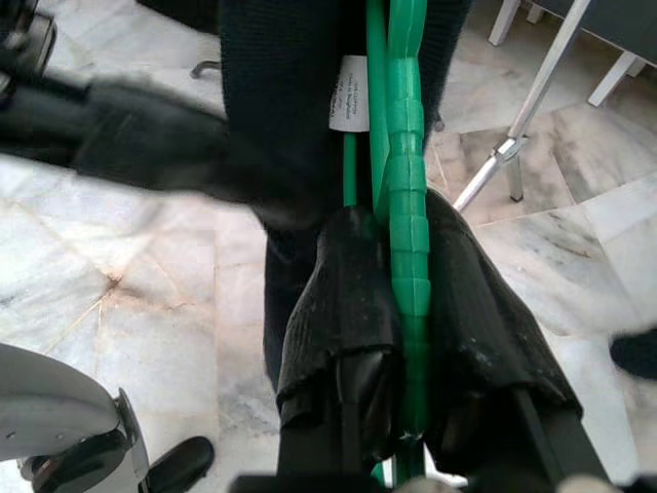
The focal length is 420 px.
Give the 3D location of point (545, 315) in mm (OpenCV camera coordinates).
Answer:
(467, 156, 882)

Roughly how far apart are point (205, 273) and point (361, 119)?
0.850 metres

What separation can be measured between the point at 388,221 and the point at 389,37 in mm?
34

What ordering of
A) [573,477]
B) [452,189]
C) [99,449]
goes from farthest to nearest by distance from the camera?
[452,189] > [99,449] > [573,477]

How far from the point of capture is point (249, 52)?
9.6 cm

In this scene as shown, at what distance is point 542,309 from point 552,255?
15.0 centimetres

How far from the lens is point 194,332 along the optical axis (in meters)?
0.830

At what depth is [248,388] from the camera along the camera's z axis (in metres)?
0.777

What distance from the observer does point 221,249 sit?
36.71 inches

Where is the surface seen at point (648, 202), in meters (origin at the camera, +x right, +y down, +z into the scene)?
(0.824, -0.101, 1.059)

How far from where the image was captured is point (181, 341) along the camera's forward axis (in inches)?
32.34

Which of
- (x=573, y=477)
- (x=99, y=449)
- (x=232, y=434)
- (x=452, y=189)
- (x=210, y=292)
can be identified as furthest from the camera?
(x=452, y=189)

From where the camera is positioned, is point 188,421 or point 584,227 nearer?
point 188,421

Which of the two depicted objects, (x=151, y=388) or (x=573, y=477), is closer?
(x=573, y=477)

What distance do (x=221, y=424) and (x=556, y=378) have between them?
0.784 m

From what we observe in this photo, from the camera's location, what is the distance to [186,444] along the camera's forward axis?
27.73 inches

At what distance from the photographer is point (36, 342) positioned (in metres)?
0.813

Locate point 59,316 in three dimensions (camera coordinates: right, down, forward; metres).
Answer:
(-0.541, 0.151, 0.842)

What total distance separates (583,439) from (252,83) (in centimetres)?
9.7

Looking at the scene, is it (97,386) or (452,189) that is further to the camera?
(452,189)

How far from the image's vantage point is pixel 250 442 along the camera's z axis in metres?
0.733

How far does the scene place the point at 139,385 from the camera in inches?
30.57

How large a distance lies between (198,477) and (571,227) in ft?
3.164
